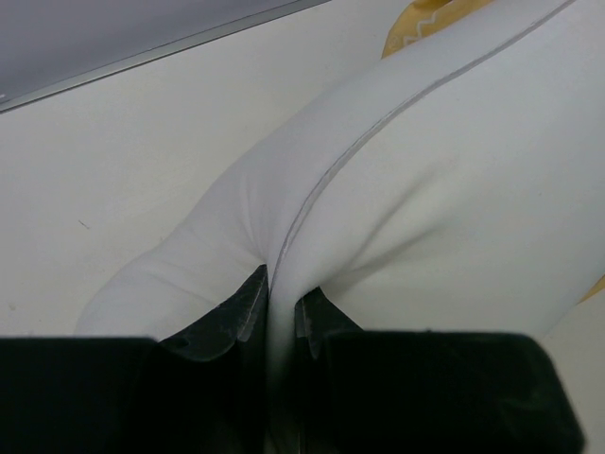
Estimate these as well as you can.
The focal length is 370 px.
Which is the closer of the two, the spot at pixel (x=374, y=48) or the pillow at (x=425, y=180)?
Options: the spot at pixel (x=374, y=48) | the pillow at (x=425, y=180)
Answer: the pillow at (x=425, y=180)
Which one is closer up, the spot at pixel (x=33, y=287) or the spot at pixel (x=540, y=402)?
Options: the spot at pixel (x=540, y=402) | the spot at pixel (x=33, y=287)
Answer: the spot at pixel (x=540, y=402)
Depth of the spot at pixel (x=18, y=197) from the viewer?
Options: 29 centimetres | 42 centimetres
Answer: 42 centimetres
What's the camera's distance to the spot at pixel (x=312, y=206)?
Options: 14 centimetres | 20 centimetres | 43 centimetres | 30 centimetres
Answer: 14 centimetres
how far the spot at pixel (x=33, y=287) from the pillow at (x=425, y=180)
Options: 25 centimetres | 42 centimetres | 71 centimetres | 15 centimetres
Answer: 42 centimetres
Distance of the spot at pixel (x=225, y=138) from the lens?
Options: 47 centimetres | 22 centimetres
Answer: 47 centimetres
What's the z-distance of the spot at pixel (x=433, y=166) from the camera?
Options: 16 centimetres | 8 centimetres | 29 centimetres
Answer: 16 centimetres
